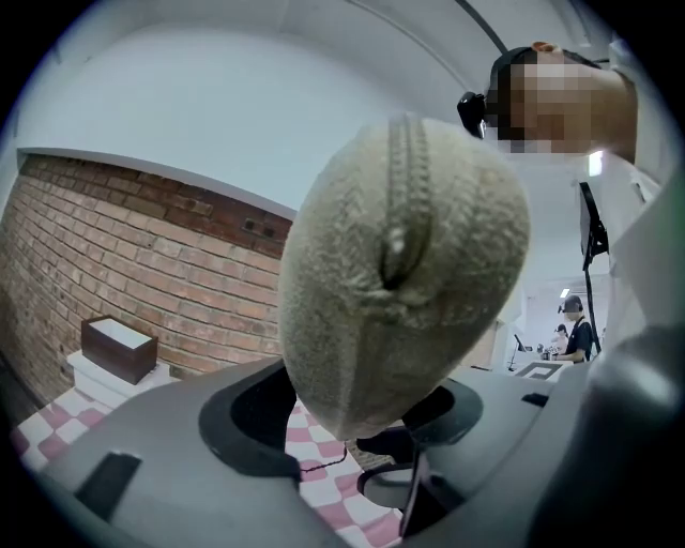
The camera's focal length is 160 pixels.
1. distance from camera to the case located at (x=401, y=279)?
Approximately 0.050 m
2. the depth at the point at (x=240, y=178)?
Approximately 0.395 m
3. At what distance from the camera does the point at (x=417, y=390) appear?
Approximately 0.060 m
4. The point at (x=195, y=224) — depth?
Approximately 0.440 m
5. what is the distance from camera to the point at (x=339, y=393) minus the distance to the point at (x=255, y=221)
Approximately -0.473 m
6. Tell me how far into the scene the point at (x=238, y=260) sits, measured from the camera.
Approximately 0.509 m
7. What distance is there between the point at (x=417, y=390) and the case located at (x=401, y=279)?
Approximately 0.053 m
